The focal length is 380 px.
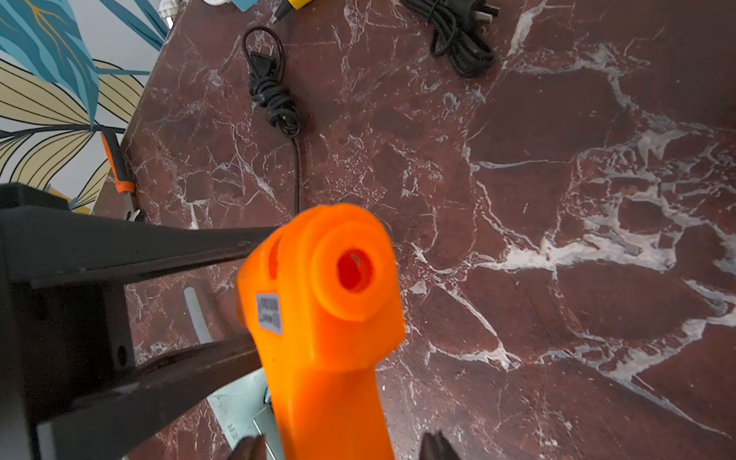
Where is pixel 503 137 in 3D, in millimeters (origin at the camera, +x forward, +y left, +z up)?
(300, -101, 65)

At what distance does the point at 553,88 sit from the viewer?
29.0 cm

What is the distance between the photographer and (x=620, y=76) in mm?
273

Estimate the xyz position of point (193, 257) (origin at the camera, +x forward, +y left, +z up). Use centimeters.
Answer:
(11.5, 5.5, -0.8)

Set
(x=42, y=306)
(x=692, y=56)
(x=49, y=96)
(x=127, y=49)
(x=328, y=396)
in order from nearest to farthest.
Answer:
1. (x=328, y=396)
2. (x=42, y=306)
3. (x=692, y=56)
4. (x=49, y=96)
5. (x=127, y=49)

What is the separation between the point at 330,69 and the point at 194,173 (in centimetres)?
20.6

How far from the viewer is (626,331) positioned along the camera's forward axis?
24.7 cm

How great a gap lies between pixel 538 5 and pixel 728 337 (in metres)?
0.239

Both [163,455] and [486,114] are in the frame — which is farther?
[163,455]

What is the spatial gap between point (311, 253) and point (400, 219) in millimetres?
259

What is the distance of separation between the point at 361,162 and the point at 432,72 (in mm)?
92

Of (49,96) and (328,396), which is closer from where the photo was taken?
(328,396)

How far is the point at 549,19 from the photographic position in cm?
30.0

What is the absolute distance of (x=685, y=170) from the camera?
0.249m

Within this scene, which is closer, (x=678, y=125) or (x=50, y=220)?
(x=50, y=220)

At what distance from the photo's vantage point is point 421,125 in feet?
1.088

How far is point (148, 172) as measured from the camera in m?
0.497

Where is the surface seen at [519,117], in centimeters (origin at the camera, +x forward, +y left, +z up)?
(29.7, -11.1, 7.8)

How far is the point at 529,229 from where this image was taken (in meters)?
0.280

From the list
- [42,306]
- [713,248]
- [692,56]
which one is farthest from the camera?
[692,56]

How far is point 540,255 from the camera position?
274 mm

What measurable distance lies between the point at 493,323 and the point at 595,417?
76 mm

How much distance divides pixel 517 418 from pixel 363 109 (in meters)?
0.264
